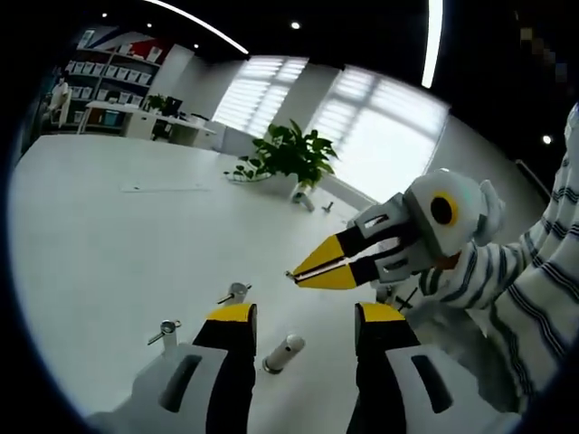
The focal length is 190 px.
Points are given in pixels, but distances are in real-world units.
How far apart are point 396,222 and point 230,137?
142.2 centimetres

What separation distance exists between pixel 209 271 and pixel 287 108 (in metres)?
3.099

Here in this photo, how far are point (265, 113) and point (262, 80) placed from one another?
0.863 m

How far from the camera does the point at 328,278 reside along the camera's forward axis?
0.152m

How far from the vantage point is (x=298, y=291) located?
13.31 inches

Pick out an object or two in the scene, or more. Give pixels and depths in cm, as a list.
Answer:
- bare upright metal pin [282, 353]: 15.5 cm

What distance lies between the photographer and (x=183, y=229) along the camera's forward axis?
0.318m

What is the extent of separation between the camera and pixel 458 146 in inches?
70.24

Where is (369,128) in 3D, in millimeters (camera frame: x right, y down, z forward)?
(902, -1264, 2290)

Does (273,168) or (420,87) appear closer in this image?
(273,168)

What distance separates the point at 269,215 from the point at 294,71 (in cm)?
342.0

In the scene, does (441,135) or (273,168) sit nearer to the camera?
(273,168)

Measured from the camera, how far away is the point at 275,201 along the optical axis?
2.577 feet

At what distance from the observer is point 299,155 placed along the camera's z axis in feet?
2.881

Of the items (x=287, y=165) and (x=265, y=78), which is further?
(x=265, y=78)

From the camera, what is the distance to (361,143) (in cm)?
235.8

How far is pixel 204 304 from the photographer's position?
0.695 feet

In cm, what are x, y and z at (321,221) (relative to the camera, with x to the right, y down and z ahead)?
(8.1, 0.1, 84.2)
